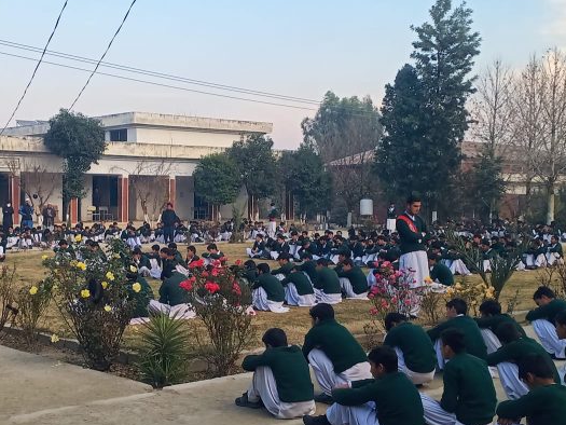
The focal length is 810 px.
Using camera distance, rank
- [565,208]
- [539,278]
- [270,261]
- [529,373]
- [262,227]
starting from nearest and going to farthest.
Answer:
[529,373] → [539,278] → [270,261] → [262,227] → [565,208]

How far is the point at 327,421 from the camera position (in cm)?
665

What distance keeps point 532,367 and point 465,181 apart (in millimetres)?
32468

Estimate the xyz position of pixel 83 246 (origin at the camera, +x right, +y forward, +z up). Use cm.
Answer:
(-258, 1028, -44)

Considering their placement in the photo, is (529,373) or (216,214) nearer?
(529,373)

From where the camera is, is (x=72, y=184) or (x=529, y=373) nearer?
(x=529, y=373)

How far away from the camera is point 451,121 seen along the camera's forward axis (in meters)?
36.1

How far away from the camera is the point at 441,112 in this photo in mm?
36026

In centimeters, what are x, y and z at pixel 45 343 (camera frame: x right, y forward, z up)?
(-309, 1029, -172)

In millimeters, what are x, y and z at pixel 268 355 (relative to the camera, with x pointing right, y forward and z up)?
(-126, 7137, -1258)

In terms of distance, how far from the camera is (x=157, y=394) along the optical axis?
773 cm

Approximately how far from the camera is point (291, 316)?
45.0 ft

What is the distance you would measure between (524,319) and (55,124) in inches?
1129

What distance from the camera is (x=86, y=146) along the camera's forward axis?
1480 inches

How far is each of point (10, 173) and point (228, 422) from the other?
32.0 m

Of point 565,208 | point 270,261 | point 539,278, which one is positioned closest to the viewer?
point 539,278

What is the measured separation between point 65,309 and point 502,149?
3203 centimetres

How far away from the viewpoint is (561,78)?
1488 inches

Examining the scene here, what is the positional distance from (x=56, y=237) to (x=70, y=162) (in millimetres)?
11551

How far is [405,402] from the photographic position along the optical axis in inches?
241

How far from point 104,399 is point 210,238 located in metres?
24.2

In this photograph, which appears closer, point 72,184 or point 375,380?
point 375,380

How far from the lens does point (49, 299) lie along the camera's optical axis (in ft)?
32.2
